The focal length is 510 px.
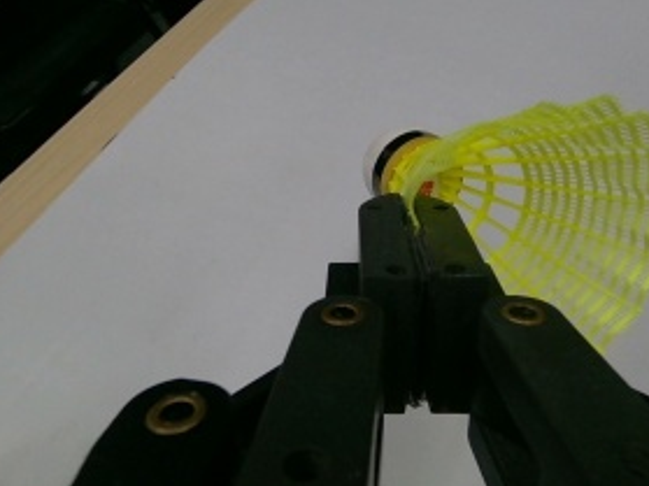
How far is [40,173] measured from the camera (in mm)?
405

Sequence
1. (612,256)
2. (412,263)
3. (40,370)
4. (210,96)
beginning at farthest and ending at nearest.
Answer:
(210,96) > (40,370) > (612,256) > (412,263)

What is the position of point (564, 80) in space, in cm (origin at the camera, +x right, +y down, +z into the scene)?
(14.7, -10.0, 29.5)

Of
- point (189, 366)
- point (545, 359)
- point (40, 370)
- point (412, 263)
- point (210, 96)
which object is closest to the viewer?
point (545, 359)

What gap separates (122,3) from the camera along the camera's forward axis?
1.065 metres

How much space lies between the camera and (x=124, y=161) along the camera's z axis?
0.350 meters

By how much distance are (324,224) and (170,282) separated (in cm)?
8.7

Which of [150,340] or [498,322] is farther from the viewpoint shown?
[150,340]

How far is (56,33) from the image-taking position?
102.7cm

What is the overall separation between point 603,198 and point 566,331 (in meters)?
0.063

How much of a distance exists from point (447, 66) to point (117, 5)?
0.956 metres

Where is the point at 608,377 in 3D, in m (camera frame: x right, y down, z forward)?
(0.034, 0.016, 0.058)

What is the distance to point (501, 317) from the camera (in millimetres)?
72

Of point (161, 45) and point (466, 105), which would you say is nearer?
point (466, 105)

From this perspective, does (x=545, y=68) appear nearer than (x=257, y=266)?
No

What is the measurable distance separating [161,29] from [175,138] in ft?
3.404

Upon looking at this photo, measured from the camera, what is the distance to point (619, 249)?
11.4 cm

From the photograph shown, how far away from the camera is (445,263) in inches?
3.31

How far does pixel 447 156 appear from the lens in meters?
0.114

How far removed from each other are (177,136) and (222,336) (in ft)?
0.544

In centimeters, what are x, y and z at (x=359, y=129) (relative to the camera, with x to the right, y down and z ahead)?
(2.2, -7.1, 31.4)

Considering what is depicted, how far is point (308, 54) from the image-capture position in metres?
0.376

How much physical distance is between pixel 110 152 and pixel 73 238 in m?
0.074
